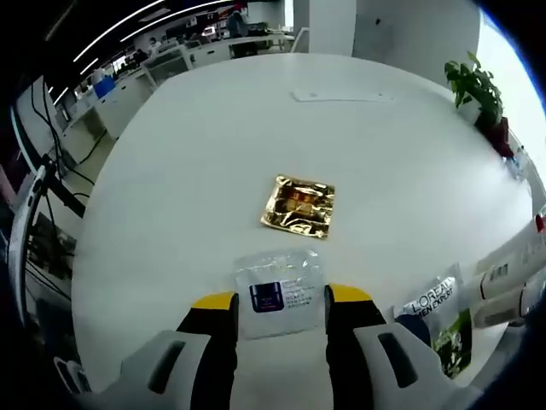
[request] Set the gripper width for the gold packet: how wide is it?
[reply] 6.4 centimeters
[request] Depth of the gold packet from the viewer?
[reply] 17.7 centimeters
